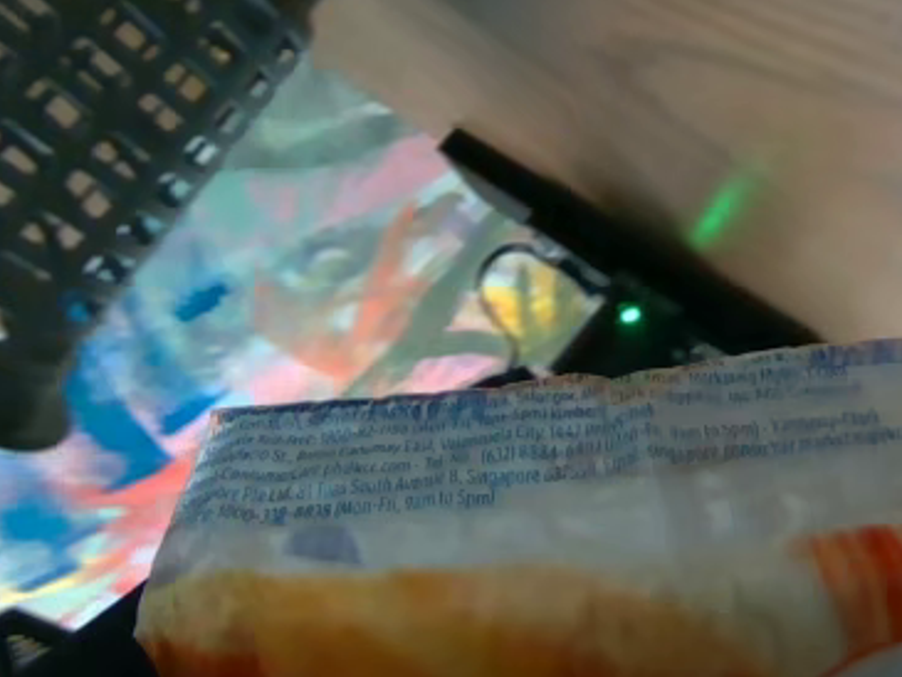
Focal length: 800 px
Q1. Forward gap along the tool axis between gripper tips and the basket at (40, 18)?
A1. 253 millimetres

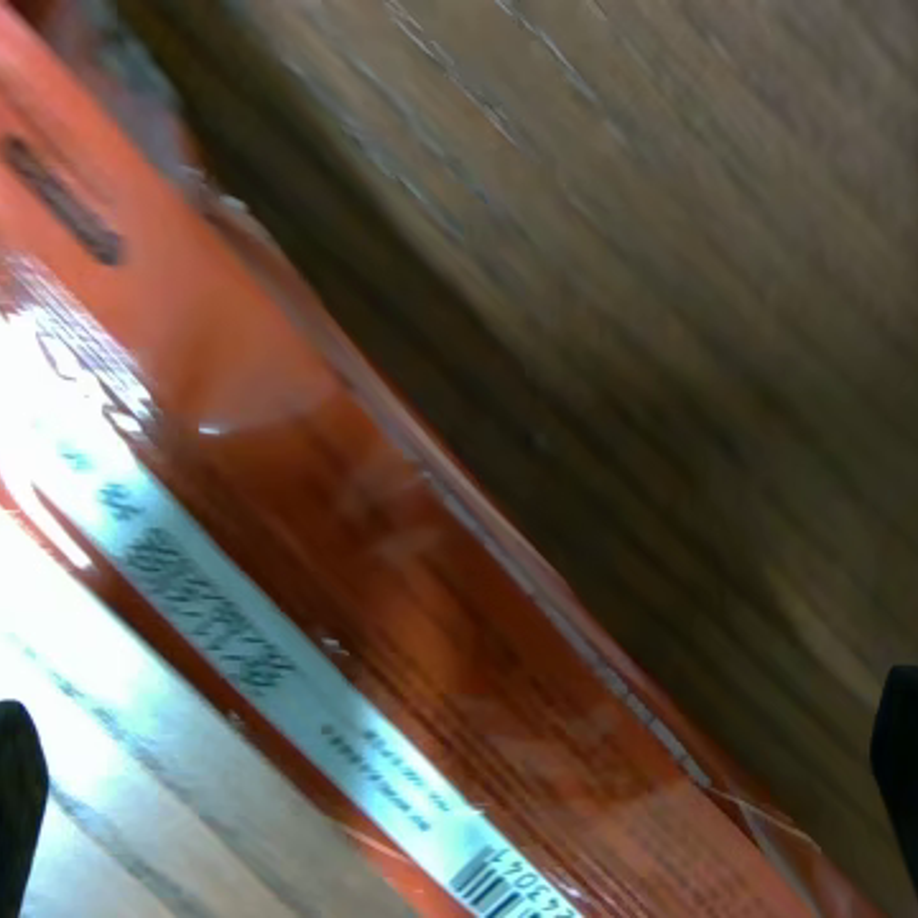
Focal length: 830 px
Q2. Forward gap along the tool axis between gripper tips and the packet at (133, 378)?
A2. 7 millimetres

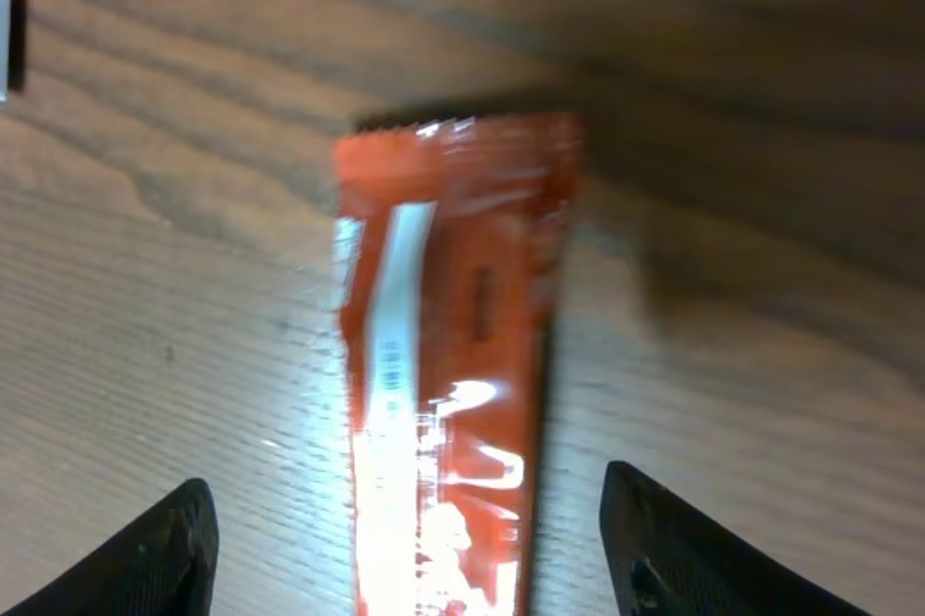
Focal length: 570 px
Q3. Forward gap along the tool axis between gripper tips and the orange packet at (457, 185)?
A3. 40 millimetres

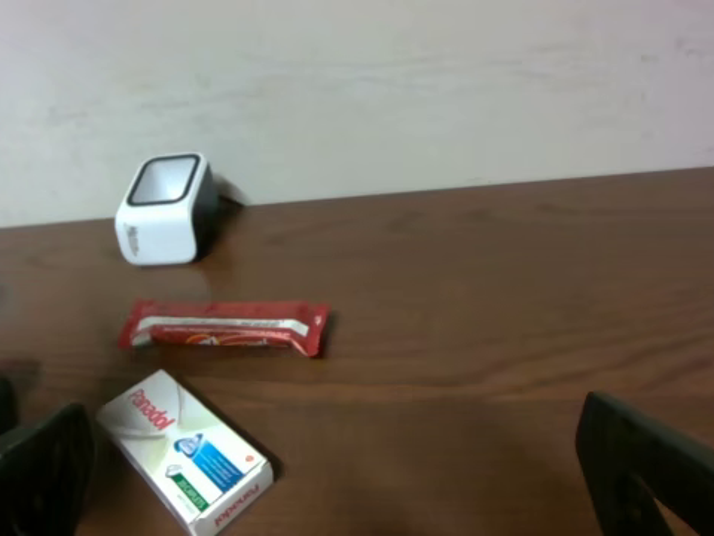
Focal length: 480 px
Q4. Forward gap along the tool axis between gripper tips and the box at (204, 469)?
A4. 121 millimetres

